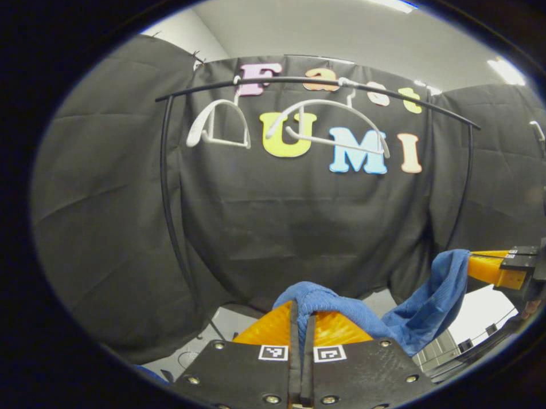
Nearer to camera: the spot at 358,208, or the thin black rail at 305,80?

the thin black rail at 305,80

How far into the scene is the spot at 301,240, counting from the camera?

106.1cm

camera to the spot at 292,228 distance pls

105.7cm

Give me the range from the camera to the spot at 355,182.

97.3cm

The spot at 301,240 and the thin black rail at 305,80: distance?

93.7cm

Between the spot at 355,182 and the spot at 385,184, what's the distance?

20.5cm

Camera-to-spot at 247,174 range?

104.3cm

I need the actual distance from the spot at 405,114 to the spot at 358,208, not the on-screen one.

73.9cm

